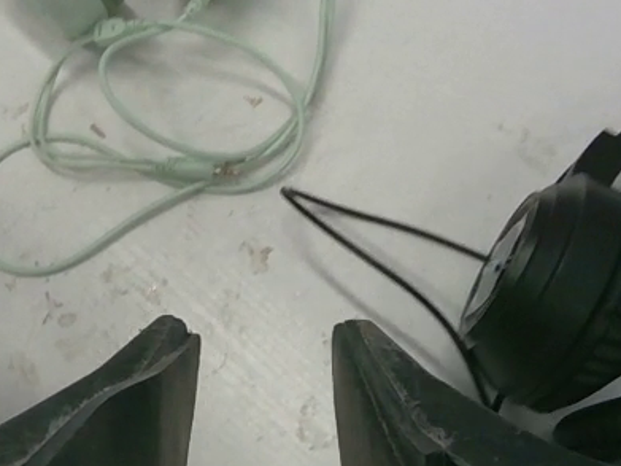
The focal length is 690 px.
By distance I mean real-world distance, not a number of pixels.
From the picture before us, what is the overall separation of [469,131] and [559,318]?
0.161 meters

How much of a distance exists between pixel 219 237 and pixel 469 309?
13.6cm

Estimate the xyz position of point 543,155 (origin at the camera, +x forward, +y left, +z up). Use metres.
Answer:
(0.383, -0.127, 0.042)

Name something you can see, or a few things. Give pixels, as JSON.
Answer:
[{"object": "mint cord", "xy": [150, 137]}]

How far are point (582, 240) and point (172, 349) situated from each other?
18.8cm

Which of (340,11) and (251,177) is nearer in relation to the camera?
(251,177)

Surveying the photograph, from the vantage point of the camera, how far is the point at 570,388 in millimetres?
264

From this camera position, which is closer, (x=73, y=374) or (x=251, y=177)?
(x=73, y=374)

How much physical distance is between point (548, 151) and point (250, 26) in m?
0.189

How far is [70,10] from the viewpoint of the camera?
368 millimetres

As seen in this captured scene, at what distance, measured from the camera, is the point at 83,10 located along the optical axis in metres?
0.371

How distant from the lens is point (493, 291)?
0.280 m

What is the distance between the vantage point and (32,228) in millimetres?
376

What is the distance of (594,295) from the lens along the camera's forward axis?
0.828 feet

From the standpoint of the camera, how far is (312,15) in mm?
423

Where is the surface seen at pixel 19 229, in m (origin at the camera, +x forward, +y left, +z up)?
(0.376, 0.162, 0.002)

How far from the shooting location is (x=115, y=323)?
0.355 m

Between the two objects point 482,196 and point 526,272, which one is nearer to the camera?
point 526,272
